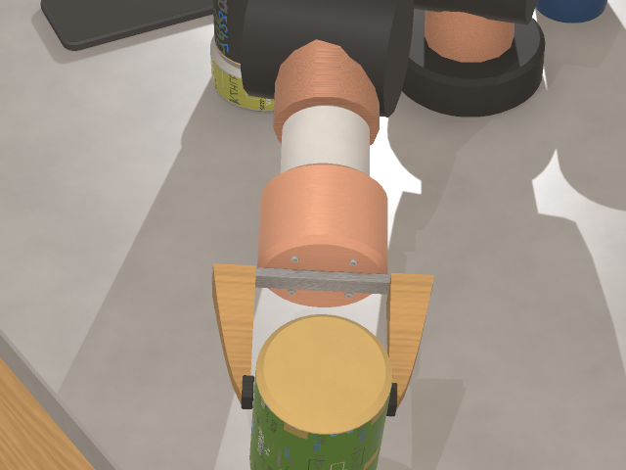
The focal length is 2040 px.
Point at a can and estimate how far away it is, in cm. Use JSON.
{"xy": [320, 397], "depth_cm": 108.8}
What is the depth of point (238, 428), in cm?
125.4
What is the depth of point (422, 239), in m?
1.380
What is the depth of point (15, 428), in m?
2.217
